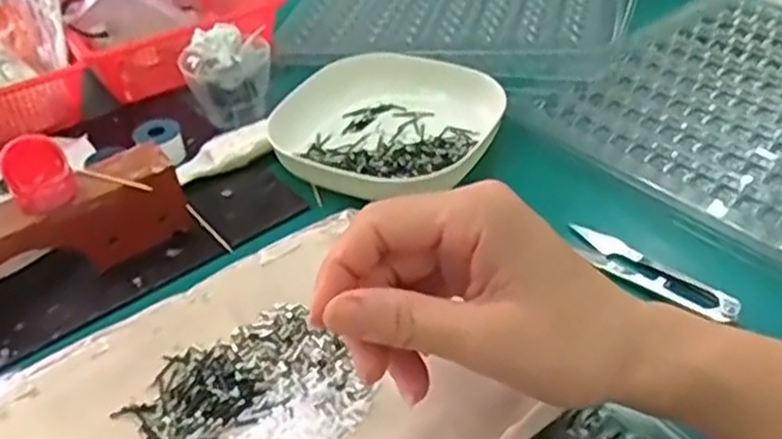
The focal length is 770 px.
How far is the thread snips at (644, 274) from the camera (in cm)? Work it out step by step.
Endpoints: (569, 228), (740, 313)
Actual size ≈ 10.3 cm
Apparent size = √((740 − 569)² + (313 − 228)²) = 191 px
Depth = focal length × actual size ÷ apparent size = 770 × 10.3 ÷ 191 = 41.5 cm
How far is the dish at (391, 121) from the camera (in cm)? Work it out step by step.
Endpoints: (274, 108), (490, 145)
Actual size ≈ 14.8 cm
Apparent size = √((490 − 274)² + (145 − 108)²) = 219 px
Depth = focal length × actual size ÷ apparent size = 770 × 14.8 ÷ 219 = 52.0 cm
